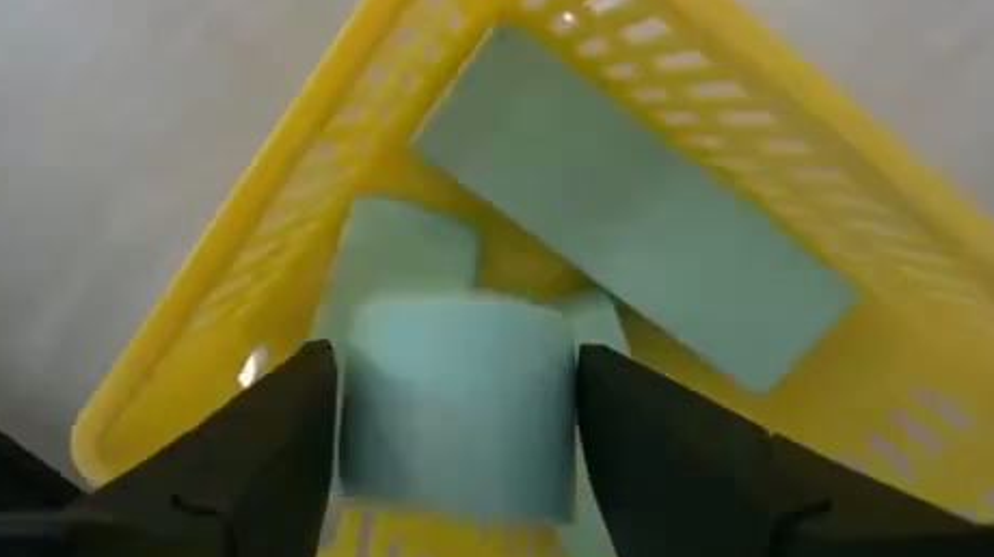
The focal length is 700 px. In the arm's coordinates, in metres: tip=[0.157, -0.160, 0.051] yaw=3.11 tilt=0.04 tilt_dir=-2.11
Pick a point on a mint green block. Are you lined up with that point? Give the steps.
Mint green block: at (452, 437)
Spot straight below the gripper: (459, 372)
Offset right in the image ≈ -0.003 m
Offset up in the image ≈ -0.001 m
Image right, in the arm's axes = (cos(yaw), sin(yaw)) = (cos(3.11), sin(3.11)) = (-1.000, 0.032)
Image up, in the arm's axes = (-sin(yaw), cos(yaw)) = (-0.032, -1.000)
Move = offset right × image right + offset up × image up = -0.003 × (-1.000, 0.032) + (-0.001) × (-0.032, -1.000) = (0.003, 0.001) m
Goal = tip + move = (0.157, -0.160) + (0.003, 0.001) = (0.160, -0.159) m
Length of the move = √(0.003² + 0.001²) = 0.003 m
Lined up (within 0.02 m)? 0.003 < 0.02, so yes
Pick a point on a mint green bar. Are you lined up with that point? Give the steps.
Mint green bar: at (627, 210)
Spot straight below the gripper: (459, 372)
Offset right in the image ≈ 0.030 m
Offset up in the image ≈ 0.021 m
Image right, in the arm's axes = (cos(yaw), sin(yaw)) = (cos(3.11), sin(3.11)) = (-1.000, 0.032)
Image up, in the arm's axes = (-sin(yaw), cos(yaw)) = (-0.032, -1.000)
Move = offset right × image right + offset up × image up = 0.030 × (-1.000, 0.032) + 0.021 × (-0.032, -1.000) = (-0.031, -0.020) m
Goal = tip + move = (0.157, -0.160) + (-0.031, -0.020) = (0.126, -0.180) m
Length of the move = √((-0.031)² + (-0.020)²) = 0.037 m
Lined up (within 0.02 m)? 0.037 ≥ 0.02, so no
